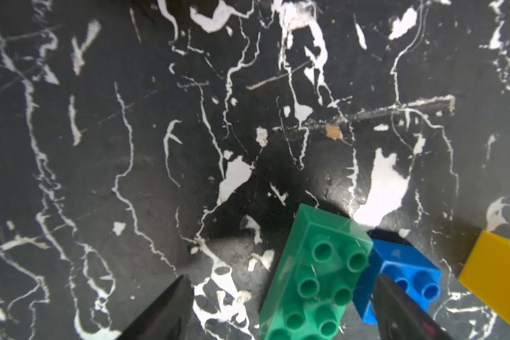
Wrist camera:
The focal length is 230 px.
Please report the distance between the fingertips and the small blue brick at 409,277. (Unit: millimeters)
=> 57 millimeters
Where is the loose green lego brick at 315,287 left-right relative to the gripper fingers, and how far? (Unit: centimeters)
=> right: 1.2 centimeters
